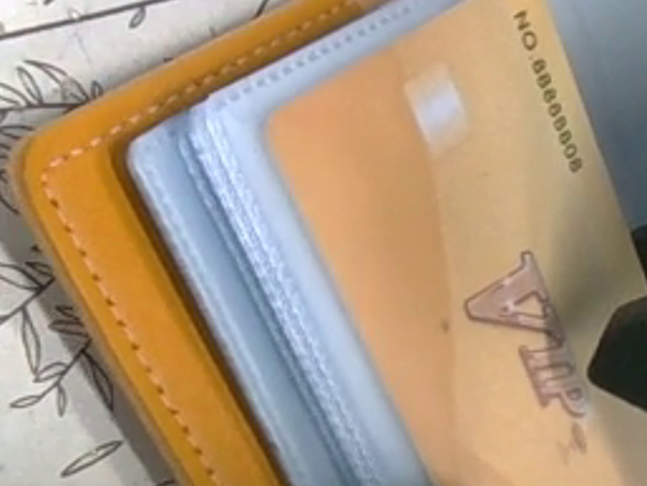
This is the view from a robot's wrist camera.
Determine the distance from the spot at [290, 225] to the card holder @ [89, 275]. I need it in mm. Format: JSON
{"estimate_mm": 23}
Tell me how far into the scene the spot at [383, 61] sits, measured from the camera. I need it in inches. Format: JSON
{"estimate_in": 5.5}
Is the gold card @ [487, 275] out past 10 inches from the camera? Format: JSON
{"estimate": false}
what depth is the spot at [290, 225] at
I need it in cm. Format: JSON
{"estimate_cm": 13.1}
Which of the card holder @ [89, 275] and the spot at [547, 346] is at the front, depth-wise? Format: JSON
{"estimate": "card holder @ [89, 275]"}
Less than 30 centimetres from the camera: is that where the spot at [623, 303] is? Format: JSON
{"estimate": true}
